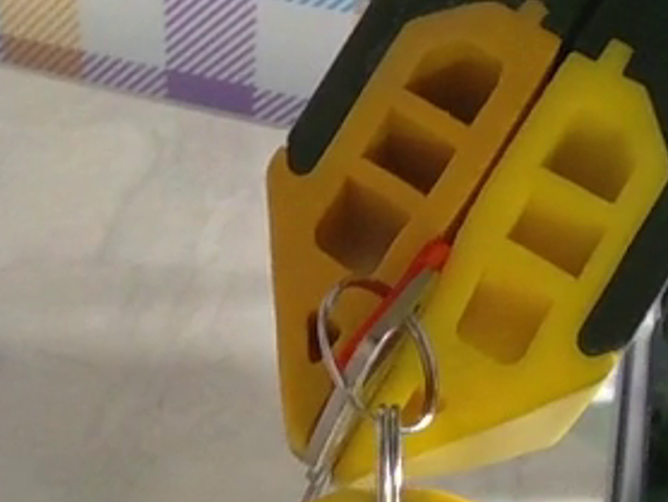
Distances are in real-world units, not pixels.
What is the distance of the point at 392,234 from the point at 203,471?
1.312ft

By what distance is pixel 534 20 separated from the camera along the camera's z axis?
123 millimetres

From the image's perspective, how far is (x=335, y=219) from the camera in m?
0.13

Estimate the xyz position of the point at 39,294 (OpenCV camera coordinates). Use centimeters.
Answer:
(-18.3, 2.6, 60.2)

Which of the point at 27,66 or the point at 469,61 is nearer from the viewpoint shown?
the point at 469,61

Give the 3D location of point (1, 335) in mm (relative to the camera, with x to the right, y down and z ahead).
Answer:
(-196, 49, 570)

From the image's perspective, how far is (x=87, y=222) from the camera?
66.3cm

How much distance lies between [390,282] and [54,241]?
1.829 feet

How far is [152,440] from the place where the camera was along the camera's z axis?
515 millimetres

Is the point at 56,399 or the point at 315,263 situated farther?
the point at 56,399

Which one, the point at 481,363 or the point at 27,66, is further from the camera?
the point at 27,66

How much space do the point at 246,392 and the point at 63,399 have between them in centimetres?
10.0

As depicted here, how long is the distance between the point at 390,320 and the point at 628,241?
0.102ft

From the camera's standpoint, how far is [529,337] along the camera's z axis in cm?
11.9

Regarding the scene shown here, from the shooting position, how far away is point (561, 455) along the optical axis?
52.1 centimetres

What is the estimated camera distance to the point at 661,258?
0.12 meters

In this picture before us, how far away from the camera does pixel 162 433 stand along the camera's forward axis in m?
0.52
